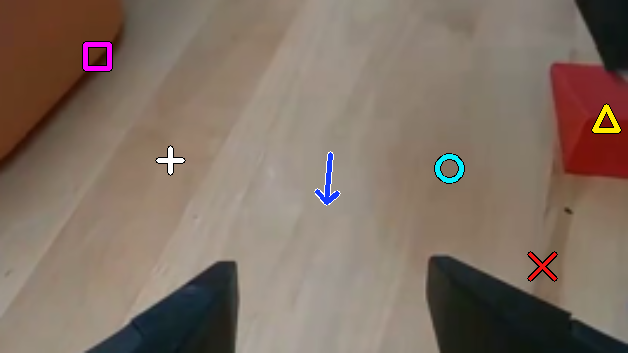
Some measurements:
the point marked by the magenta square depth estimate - 0.247 meters
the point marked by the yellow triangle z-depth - 0.197 meters
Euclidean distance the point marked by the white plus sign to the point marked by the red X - 0.161 meters
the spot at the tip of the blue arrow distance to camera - 0.207 meters
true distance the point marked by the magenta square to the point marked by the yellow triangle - 0.234 meters
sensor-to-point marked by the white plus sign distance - 0.220 meters
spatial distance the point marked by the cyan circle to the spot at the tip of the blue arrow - 0.056 meters
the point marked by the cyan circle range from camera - 0.216 meters
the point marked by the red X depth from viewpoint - 0.190 meters
